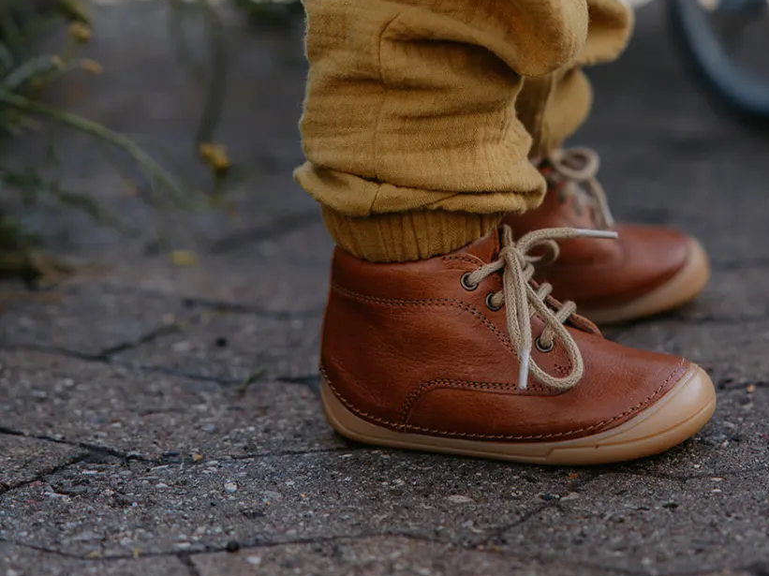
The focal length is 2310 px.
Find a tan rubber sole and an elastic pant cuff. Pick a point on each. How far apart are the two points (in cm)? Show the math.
Tan rubber sole: pixel (559, 452), depth ≈ 86.8 cm
Elastic pant cuff: pixel (406, 233), depth ≈ 87.3 cm
Difference across the image ≈ 10.0 cm
Depth difference = 87.3 − 86.8 = 0.5 cm
Total distance = √(difference across the image² + depth difference²) = √(10.0² + 0.5²) = 10.0 cm
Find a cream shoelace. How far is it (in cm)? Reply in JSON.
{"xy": [534, 301], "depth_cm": 88.6}
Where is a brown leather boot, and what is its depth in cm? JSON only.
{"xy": [494, 362], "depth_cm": 87.6}
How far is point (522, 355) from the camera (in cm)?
86.9
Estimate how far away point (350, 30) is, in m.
0.85
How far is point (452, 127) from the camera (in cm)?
86.4
